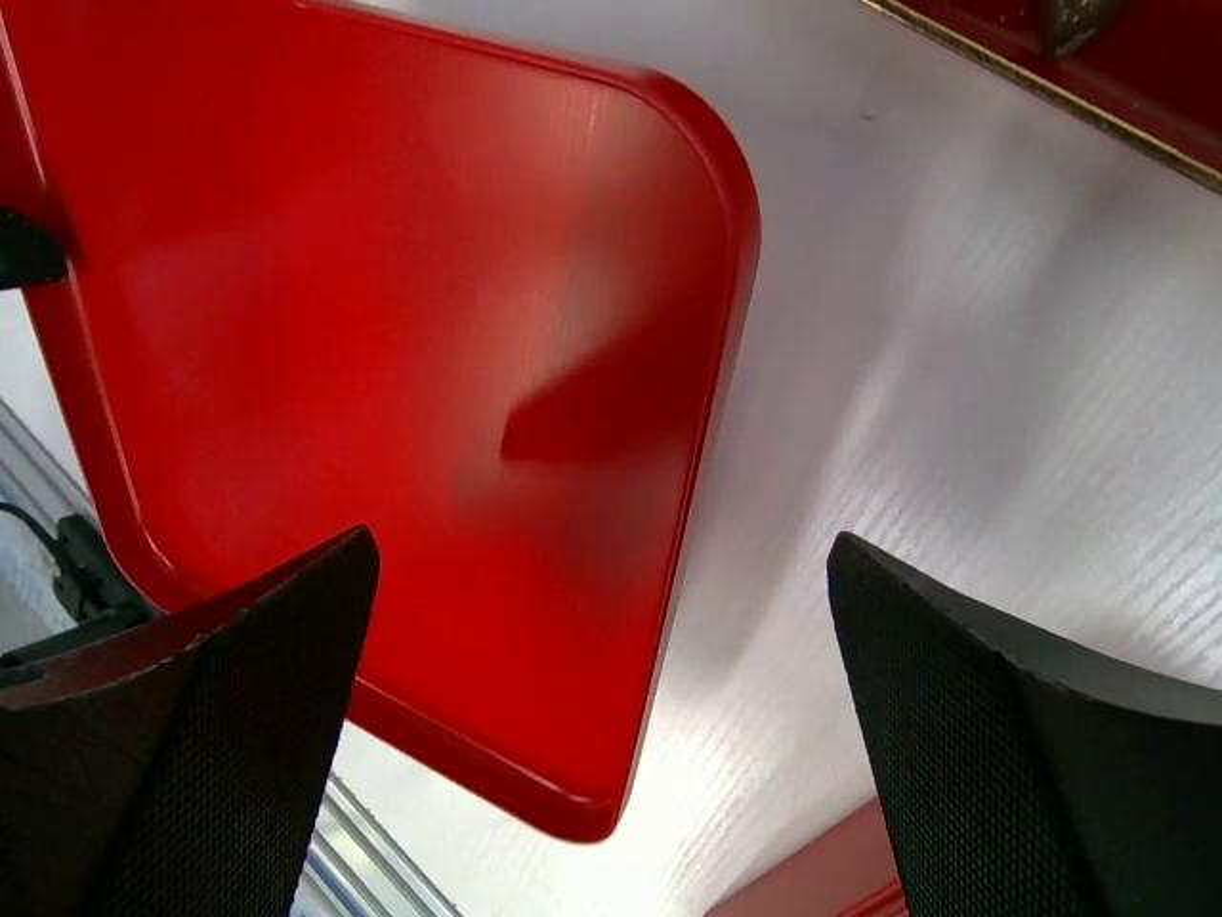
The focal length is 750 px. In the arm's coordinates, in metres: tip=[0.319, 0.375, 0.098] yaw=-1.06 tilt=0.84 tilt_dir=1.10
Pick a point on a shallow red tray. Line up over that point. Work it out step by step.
Shallow red tray: at (409, 281)
Where the gripper would land: (615, 540)
Offset right in the picture: about -0.040 m
Offset up in the picture: about 0.051 m
Picture right, in the arm's axes = (cos(yaw), sin(yaw)) = (cos(-1.06), sin(-1.06)) = (0.489, -0.872)
Picture up, in the arm's axes = (-sin(yaw), cos(yaw)) = (0.872, 0.489)
Move = offset right * picture right + offset up * picture up = -0.040 * (0.489, -0.872) + 0.051 * (0.872, 0.489) = (0.025, 0.060) m
Goal = tip + move = (0.319, 0.375) + (0.025, 0.060) = (0.344, 0.435) m
Distance to move = sqrt(0.025^2 + 0.060^2) = 0.065 m
Lined up before the move (within 0.02 m)? 0.065 >= 0.02, so no
